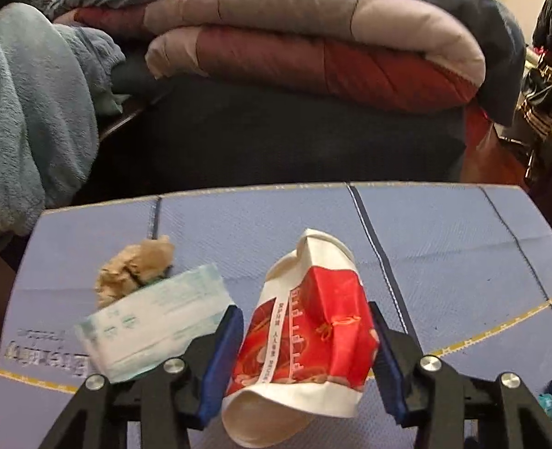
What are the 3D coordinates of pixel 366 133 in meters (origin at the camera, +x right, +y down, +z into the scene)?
(0.123, -0.129, 0.368)

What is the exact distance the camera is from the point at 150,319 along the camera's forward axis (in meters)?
0.136

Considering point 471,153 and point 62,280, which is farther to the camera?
point 471,153

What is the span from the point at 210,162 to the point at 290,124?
19.0 centimetres

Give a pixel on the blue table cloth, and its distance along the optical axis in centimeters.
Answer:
[464,245], 20.4 centimeters

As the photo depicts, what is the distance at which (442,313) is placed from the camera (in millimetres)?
164

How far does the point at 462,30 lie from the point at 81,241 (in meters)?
0.449

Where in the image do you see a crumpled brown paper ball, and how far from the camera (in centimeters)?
(134, 268), 15.0 centimeters

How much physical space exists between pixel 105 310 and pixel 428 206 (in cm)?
26.4

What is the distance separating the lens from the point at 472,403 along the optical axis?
2.13 inches

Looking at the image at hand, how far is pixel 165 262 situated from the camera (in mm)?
152

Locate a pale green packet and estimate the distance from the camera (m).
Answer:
(155,319), 0.137 m

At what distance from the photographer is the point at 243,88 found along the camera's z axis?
1.344 ft

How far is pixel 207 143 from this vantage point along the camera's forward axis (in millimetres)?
506

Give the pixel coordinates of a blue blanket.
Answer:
(12, 116)

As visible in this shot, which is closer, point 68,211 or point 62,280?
point 62,280

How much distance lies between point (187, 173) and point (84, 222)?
0.379 m

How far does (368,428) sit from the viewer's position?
118 millimetres

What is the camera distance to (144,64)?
447 millimetres

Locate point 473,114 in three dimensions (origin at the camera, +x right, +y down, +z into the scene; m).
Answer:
(1.537, -0.907, 1.726)

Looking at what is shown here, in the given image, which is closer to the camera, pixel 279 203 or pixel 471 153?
pixel 279 203
